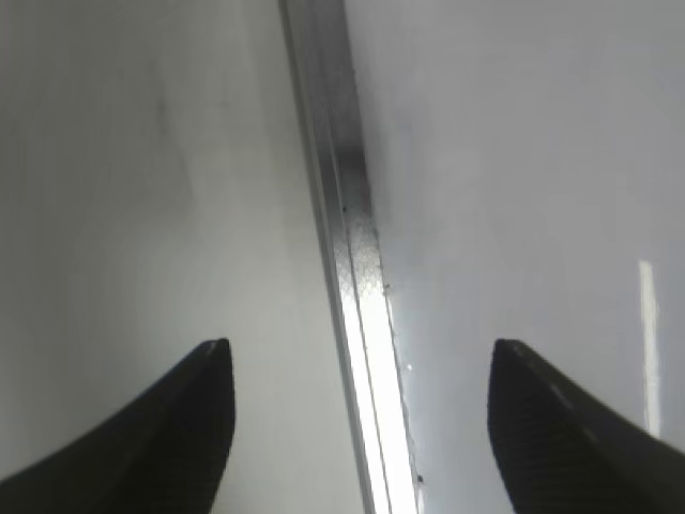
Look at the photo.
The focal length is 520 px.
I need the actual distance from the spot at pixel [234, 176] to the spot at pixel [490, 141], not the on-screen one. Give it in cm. 9.2cm
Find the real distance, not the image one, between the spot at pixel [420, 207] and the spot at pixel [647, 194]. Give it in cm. 8.9cm
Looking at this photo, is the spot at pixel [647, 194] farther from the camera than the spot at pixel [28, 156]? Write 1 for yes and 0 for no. 1
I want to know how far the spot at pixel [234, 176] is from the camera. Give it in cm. 18.4cm
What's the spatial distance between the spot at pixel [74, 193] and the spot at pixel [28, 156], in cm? 1.8cm
